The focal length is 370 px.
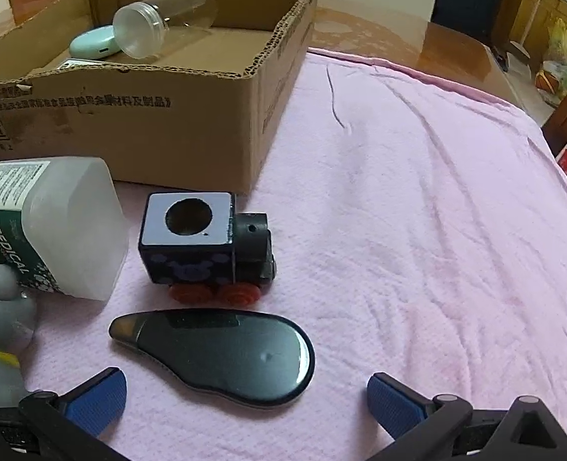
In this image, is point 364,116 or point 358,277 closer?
point 358,277

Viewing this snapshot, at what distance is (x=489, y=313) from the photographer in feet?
0.565

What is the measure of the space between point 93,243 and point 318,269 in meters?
0.105

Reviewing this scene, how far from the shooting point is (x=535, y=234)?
21.5 centimetres

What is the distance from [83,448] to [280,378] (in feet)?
0.306

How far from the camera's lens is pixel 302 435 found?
13.2cm

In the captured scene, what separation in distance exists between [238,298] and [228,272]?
22 millimetres

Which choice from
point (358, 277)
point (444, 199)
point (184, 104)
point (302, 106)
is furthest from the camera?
point (302, 106)

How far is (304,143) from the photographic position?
0.805 ft

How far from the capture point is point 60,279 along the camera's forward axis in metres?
0.140

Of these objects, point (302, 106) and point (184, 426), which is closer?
point (184, 426)

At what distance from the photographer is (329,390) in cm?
14.5

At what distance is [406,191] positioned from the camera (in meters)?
0.223

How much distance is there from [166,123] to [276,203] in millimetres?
75

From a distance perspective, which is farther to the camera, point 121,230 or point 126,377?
point 121,230

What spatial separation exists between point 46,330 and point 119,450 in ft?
0.229

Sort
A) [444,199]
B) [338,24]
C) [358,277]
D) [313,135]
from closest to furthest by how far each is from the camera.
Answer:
[358,277] < [444,199] < [313,135] < [338,24]

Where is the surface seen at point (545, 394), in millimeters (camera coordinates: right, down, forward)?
(138, 77, 145)

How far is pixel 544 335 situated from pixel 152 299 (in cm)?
21.0

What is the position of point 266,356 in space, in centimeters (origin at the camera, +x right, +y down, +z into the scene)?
(-0.6, 5.1, 14.5)

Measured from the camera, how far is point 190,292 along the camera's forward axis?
0.155 meters

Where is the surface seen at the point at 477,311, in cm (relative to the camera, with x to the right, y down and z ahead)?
(10.1, 3.8, 17.2)

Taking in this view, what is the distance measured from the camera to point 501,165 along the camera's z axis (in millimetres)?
257
